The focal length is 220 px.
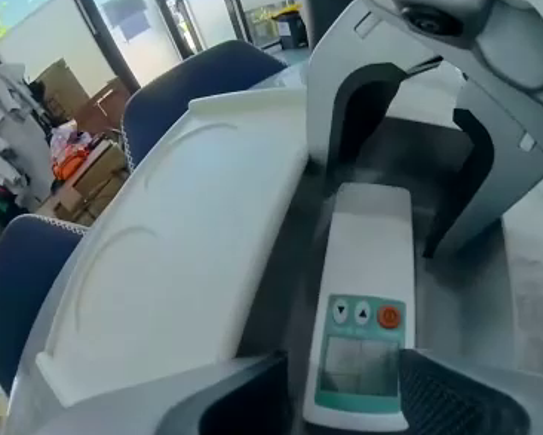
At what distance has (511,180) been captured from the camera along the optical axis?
71 millimetres

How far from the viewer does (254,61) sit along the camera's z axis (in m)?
0.412

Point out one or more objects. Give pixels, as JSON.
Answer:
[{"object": "white remote control", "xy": [365, 306]}]

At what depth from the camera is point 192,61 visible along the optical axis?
380mm

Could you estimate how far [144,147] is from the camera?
37.5 cm

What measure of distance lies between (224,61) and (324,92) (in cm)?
37.7

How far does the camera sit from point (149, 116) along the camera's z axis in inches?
14.66

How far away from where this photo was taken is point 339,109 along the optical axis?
12.0cm

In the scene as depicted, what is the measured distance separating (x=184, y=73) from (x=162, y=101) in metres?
0.064

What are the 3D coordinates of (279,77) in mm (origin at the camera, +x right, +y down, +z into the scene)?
(3, -266, 404)

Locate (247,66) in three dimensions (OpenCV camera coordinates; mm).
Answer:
(-61, -291, 410)

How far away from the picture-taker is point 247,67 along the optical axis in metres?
0.410

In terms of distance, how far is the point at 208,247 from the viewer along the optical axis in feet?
0.369
